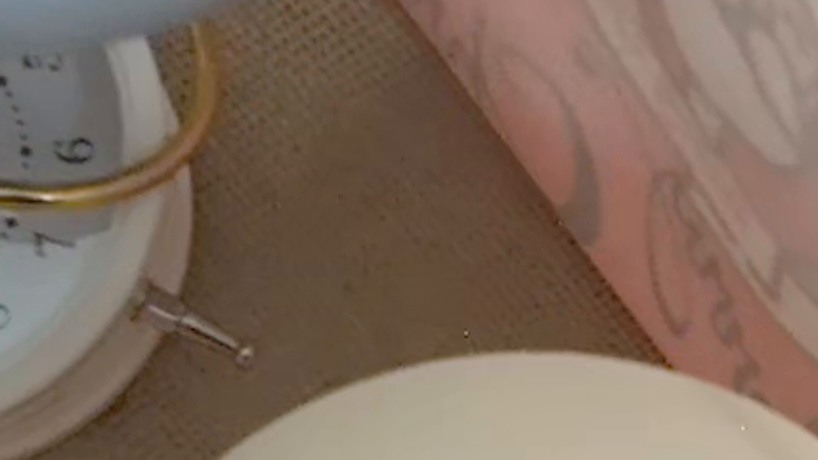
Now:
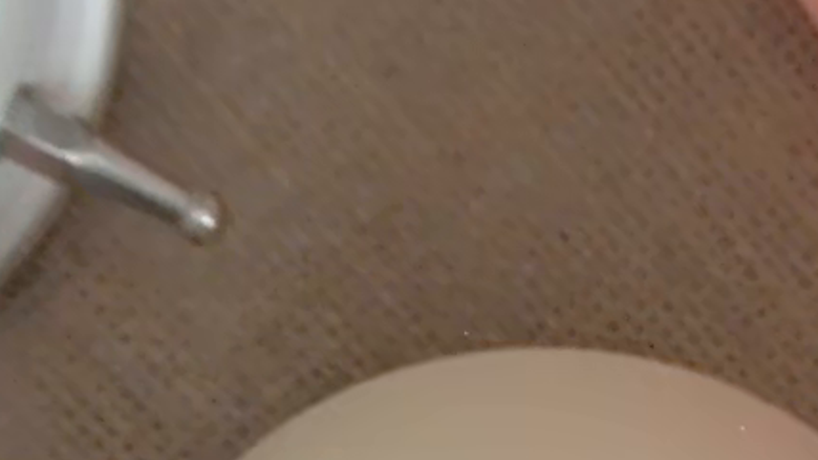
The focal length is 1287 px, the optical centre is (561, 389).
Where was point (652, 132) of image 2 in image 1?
[505, 325]
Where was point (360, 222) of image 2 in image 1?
[325, 374]
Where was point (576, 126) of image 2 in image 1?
[458, 321]
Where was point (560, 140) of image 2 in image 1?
[448, 328]
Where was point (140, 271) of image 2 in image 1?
[192, 399]
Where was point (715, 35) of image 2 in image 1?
[543, 268]
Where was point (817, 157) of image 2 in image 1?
[607, 342]
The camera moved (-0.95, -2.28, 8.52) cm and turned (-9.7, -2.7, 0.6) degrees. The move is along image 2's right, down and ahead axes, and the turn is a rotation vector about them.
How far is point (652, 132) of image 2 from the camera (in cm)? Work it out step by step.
Same point in image 1: (505, 325)
Lens distortion: small, but non-square pixels can throw off triangulation
Depth: about 13.8 cm
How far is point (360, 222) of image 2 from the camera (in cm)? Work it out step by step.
Same point in image 1: (325, 374)
Lens distortion: small, but non-square pixels can throw off triangulation
Depth: about 13.3 cm
